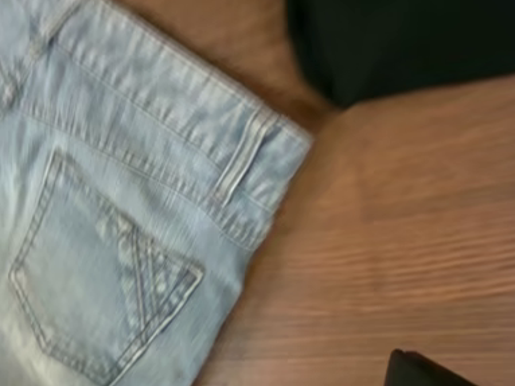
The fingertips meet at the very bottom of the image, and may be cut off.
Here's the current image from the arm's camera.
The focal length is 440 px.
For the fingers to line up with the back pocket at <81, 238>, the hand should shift eight centimetres left.
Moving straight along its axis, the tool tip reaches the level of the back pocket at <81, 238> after nineteen centimetres.
